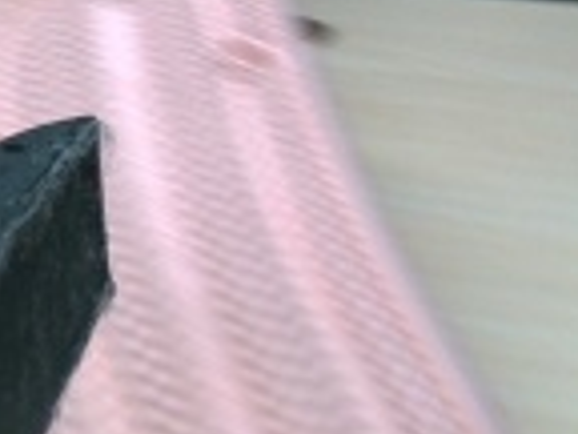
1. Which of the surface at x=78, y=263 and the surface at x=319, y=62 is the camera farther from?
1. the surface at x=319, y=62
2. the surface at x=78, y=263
1.
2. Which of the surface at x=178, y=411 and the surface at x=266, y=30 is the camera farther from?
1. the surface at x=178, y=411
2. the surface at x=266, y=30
2.
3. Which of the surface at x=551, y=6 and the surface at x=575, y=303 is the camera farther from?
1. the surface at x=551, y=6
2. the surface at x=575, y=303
1.
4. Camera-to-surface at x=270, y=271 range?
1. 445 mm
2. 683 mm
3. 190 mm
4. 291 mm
3.
